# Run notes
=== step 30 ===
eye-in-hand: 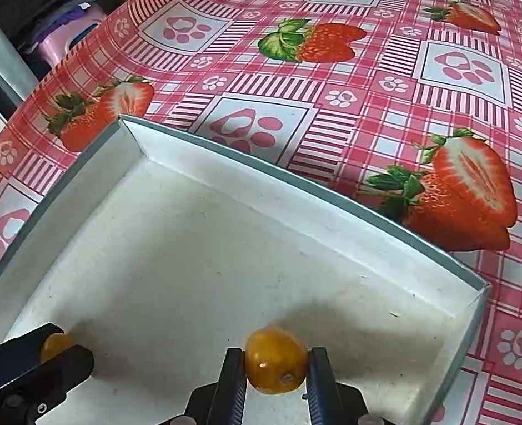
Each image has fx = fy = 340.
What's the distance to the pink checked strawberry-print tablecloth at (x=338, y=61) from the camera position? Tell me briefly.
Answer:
That's 23.7 cm.
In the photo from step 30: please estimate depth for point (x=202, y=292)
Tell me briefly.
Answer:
Depth: 15.2 cm.
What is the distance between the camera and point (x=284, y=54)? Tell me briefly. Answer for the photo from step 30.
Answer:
It's about 25.6 cm away.
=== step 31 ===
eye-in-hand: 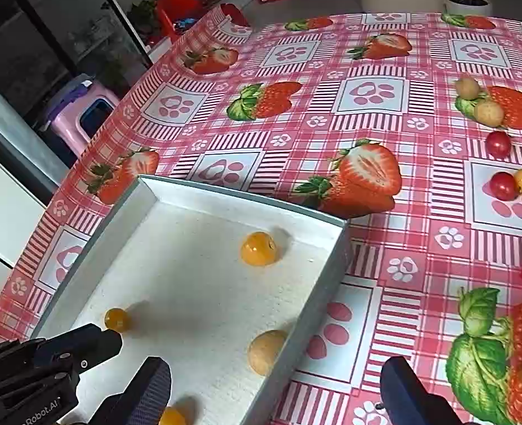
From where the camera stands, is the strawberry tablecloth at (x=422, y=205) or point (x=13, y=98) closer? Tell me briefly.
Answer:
That would be the strawberry tablecloth at (x=422, y=205).
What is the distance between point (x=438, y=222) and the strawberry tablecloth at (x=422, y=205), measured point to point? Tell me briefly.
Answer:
roughly 1.9 cm
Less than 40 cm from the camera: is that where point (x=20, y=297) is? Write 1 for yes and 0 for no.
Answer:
1
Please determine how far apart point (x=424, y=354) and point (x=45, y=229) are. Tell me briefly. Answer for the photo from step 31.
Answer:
approx 35.7 cm
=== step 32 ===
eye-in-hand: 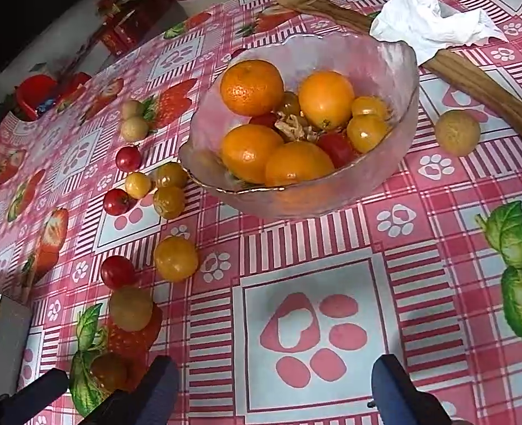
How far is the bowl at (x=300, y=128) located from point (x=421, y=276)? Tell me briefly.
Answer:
approx 9.8 cm
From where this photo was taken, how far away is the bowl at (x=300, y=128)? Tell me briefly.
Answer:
18.0 cm from the camera.
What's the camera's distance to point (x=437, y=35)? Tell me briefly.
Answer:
19.5 cm.
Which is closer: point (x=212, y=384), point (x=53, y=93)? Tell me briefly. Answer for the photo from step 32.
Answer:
Point (x=212, y=384) sits closer.
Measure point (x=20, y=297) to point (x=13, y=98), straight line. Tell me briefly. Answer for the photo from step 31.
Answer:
Looks like 149.1 cm.
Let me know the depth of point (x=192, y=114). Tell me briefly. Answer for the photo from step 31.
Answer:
Close to 42.7 cm.
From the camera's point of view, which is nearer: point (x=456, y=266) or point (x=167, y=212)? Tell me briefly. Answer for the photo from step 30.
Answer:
That would be point (x=456, y=266).
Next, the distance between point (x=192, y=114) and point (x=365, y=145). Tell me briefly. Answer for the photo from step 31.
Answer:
About 23.9 cm.
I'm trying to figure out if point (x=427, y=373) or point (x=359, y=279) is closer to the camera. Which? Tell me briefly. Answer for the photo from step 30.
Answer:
The nearer one is point (x=427, y=373).
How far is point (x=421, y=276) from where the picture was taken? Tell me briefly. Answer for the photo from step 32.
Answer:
Roughly 13.5 cm.
